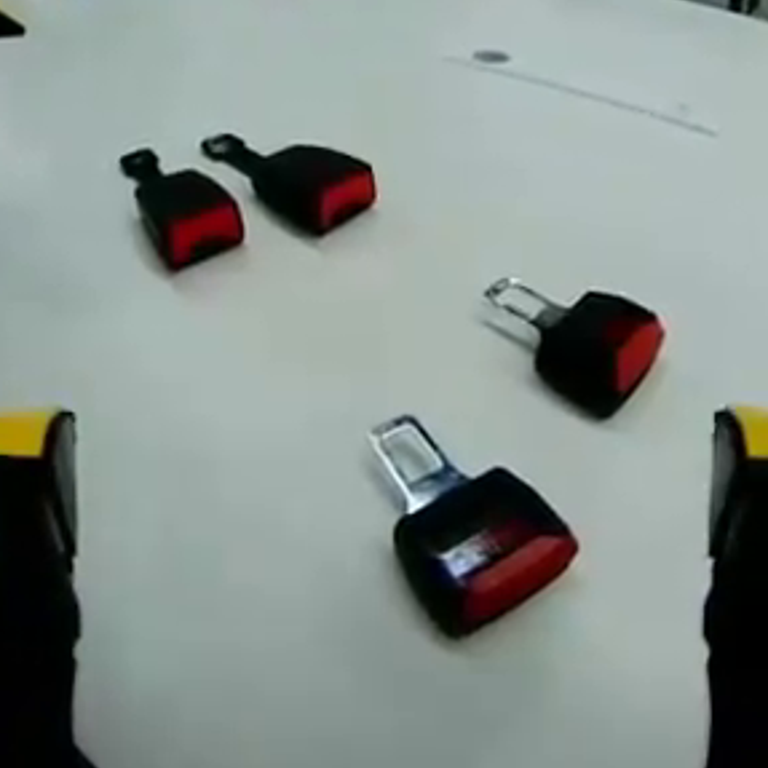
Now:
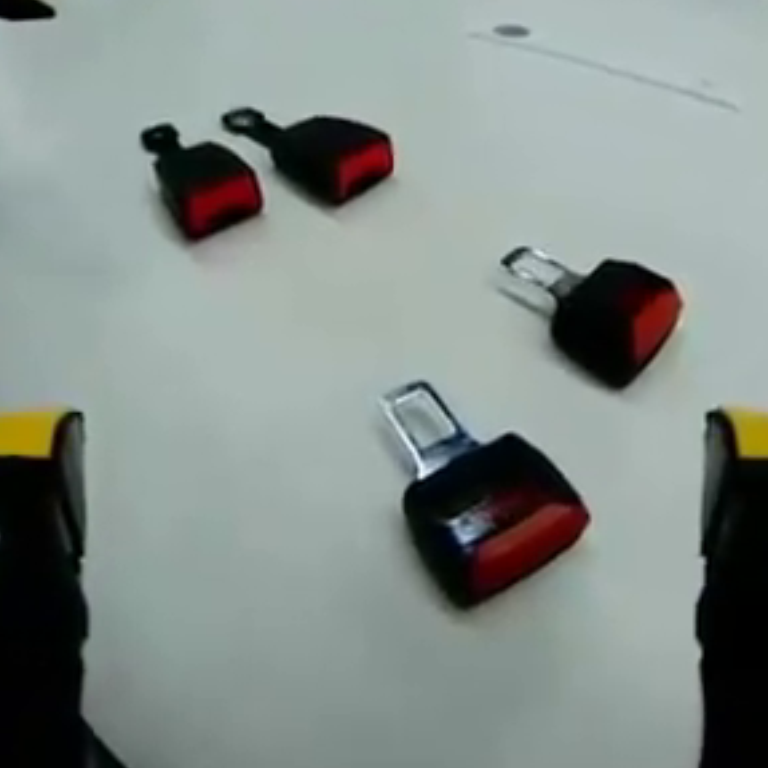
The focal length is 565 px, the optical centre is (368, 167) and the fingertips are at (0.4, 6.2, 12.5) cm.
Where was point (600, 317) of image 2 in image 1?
[584, 349]
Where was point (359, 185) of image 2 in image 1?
[342, 216]
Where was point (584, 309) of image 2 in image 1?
[568, 341]
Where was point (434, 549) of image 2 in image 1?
[426, 582]
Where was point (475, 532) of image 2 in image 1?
[468, 565]
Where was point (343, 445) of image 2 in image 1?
[329, 480]
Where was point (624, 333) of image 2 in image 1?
[608, 364]
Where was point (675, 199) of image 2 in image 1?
[656, 226]
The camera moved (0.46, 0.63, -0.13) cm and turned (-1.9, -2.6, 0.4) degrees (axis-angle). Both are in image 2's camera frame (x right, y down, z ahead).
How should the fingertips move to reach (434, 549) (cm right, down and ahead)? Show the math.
Match in image 1: (426, 582)
Lens distortion: too large to triangulate
Depth: about 14.0 cm
Right of the camera: about 2.0 cm
Down from the camera: about 11.5 cm
Offset = (right, down, depth) - fingertips = (2.0, 11.5, 14.0) - (0.4, 6.2, 12.5) = (1.6, 5.3, 1.5) cm
Between the fingers? no
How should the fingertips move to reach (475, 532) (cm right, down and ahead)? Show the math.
Match in image 1: (468, 565)
Lens distortion: too large to triangulate
Depth: about 13.7 cm
Right of the camera: about 3.1 cm
Down from the camera: about 10.6 cm
Offset = (right, down, depth) - fingertips = (3.1, 10.6, 13.7) - (0.4, 6.2, 12.5) = (2.7, 4.4, 1.2) cm
Between the fingers? no
